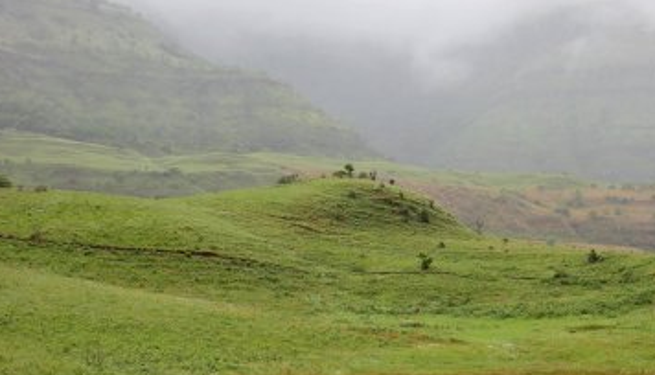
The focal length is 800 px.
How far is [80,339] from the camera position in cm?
5065

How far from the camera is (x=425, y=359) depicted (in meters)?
53.5

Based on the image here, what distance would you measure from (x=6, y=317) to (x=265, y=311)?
24.7 m

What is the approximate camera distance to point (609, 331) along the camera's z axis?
6403 centimetres

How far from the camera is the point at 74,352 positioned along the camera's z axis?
47224 mm

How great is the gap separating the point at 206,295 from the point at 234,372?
33.8 m

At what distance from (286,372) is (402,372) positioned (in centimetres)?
715

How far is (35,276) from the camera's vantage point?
7132cm

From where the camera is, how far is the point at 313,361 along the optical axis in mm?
52269

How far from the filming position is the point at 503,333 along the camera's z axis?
6634 cm

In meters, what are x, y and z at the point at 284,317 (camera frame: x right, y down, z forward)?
(-3.68, 11.33, 69.83)

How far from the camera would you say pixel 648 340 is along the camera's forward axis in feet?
192

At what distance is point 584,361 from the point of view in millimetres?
52496

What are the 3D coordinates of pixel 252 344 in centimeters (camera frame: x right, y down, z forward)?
(-509, 1094, 5578)

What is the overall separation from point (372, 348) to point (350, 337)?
3596mm

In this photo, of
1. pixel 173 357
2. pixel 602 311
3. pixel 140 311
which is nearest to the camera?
pixel 173 357

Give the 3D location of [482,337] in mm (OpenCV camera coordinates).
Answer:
(12826, 12398, 64390)

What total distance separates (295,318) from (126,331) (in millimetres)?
18015

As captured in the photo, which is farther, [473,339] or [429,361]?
[473,339]

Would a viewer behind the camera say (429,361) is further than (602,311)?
No

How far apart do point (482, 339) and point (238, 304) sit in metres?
24.8

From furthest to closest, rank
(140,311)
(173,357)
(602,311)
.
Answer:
(602,311)
(140,311)
(173,357)
